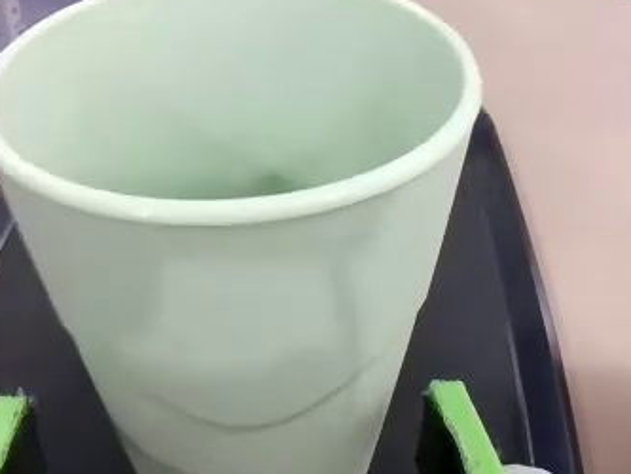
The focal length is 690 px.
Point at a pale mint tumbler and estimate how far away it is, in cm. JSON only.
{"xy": [224, 148], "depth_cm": 16.4}
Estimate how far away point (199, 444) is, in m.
0.13
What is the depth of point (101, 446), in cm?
23.9
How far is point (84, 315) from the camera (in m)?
0.11
